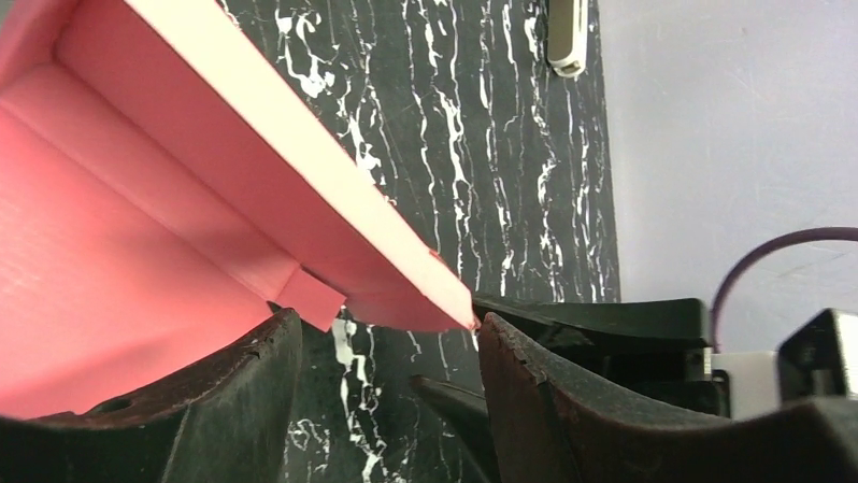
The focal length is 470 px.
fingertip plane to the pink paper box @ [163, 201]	2 inches
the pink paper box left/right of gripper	Left
